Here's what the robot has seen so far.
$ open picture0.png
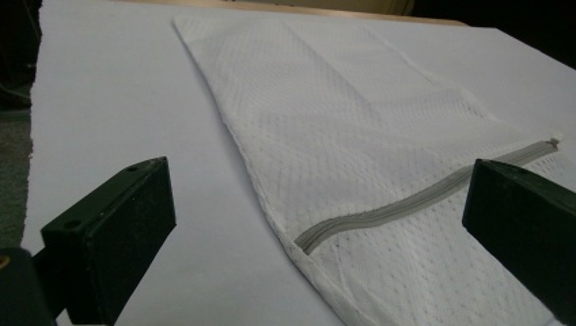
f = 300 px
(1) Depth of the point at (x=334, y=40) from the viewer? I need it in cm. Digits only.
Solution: 40.5
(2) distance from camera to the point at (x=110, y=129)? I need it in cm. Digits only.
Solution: 21.5
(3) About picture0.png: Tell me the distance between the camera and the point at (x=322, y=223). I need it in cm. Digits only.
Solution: 19.0
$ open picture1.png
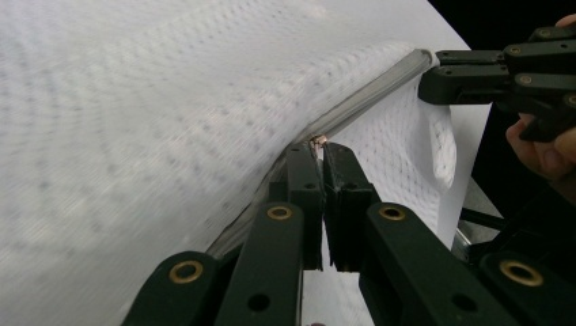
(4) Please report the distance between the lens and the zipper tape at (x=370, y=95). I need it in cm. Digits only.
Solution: 13.9
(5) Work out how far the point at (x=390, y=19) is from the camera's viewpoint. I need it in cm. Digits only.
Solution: 27.4
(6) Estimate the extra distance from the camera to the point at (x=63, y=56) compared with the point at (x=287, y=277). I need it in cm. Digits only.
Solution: 6.5
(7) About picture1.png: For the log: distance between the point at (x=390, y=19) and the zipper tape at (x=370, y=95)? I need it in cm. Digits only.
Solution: 17.9
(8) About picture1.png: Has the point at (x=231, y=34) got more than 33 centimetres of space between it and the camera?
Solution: no
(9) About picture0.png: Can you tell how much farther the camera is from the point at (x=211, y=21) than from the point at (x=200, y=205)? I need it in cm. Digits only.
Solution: 19.1
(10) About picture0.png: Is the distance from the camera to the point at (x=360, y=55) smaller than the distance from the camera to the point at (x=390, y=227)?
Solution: no
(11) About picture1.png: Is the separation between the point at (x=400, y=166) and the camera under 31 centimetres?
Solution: yes
